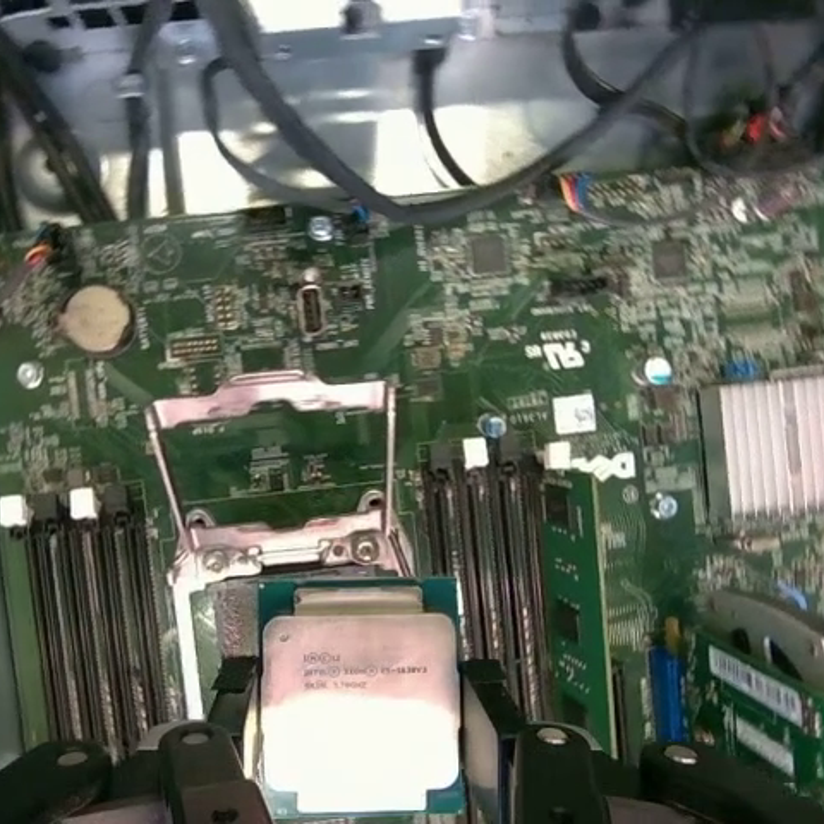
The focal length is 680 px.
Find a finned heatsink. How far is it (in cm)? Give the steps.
Position in the image: (783, 438)
Opposite edges: (776, 379), (790, 516)
Apparent span = sqrt((790 - 776)**2 + (516 - 379)**2) = 138 px
Real span ~ 4.3 cm
Depth = focal length * real span / apparent span = 680 * 4.3 / 138 = 21.2 cm
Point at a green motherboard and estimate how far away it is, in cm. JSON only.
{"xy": [555, 356], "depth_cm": 21.7}
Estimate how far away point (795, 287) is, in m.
0.218
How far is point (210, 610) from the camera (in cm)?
21.2
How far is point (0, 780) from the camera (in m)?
0.098
